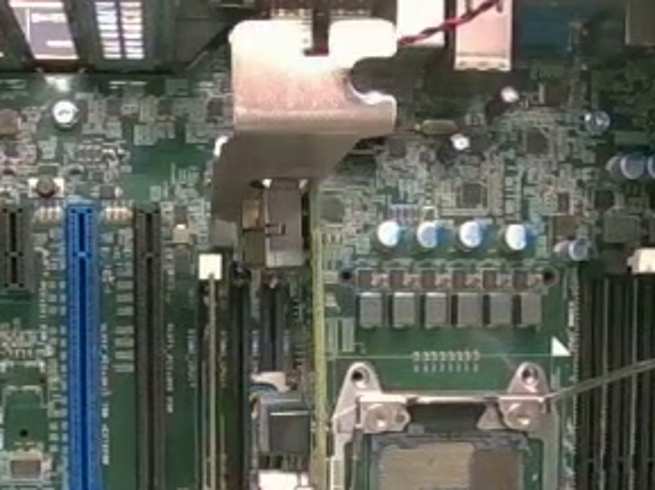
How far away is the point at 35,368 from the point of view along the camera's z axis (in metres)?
0.269

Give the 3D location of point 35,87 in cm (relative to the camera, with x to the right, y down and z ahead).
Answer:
(-9.1, -4.9, 27.7)

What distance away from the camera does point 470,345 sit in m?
0.295

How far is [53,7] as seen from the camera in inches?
9.01

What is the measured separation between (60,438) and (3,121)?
0.327 feet

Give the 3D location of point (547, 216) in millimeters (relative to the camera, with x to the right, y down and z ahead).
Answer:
(71, -8, 304)

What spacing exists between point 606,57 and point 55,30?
0.175 metres

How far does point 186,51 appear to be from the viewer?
0.941ft

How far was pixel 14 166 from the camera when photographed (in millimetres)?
274

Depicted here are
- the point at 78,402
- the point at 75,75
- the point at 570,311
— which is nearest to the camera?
the point at 78,402

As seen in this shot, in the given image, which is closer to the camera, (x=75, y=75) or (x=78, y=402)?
(x=78, y=402)

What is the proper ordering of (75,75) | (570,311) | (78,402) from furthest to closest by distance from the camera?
(570,311) > (75,75) > (78,402)

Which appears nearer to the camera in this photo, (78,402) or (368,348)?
(78,402)

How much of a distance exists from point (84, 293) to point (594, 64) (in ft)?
0.592

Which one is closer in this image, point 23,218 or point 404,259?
point 23,218

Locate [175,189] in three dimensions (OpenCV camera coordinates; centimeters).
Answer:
(-4.8, -1.7, 28.2)

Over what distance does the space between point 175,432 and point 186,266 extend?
52mm

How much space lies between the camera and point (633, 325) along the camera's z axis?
0.305 meters

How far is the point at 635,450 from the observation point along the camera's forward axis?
11.88 inches

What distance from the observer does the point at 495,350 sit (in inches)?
11.68

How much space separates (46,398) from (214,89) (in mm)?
110

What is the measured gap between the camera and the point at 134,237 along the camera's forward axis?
270 millimetres
